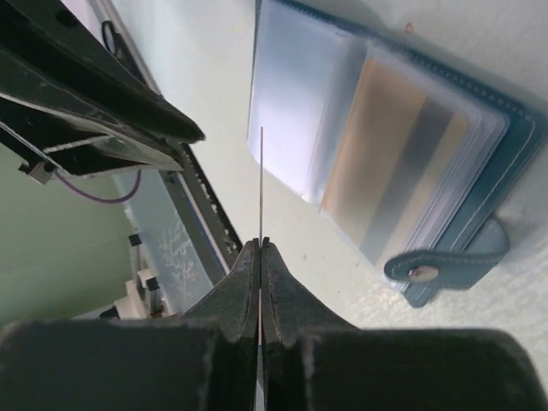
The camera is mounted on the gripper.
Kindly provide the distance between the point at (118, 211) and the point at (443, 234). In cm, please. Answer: Close to 165.4 centimeters.
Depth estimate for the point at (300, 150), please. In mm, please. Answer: Close to 207 millimeters.
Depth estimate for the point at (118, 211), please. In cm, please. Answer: Maybe 162.1 centimeters.
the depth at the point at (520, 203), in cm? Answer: I'd say 13.0 centimeters.
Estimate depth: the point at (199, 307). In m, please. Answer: I'd say 0.082 meters.
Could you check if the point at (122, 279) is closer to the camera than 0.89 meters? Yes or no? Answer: No.
